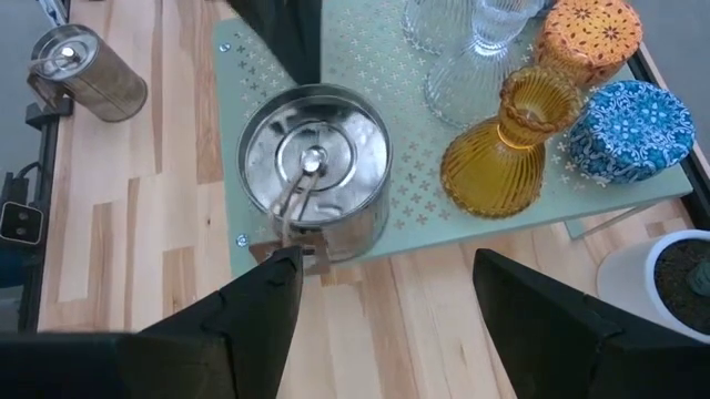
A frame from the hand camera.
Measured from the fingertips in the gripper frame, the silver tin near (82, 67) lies 30.5 cm to the left, 5.5 cm up and 31.4 cm forward.
